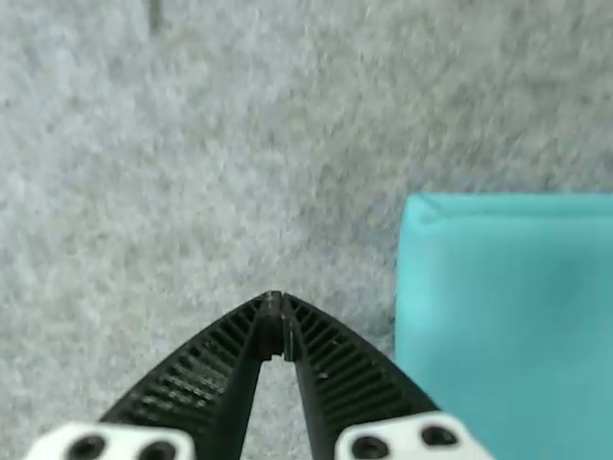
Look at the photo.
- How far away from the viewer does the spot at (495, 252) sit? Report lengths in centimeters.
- Around 13.1 cm.
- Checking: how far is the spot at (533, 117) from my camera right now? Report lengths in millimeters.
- Around 134 mm.
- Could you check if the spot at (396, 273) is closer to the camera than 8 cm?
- No.
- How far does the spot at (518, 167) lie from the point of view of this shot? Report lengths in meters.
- Around 0.137 m.
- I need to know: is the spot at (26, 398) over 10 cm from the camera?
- Yes.
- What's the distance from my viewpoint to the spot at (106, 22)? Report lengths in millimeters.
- Around 128 mm.
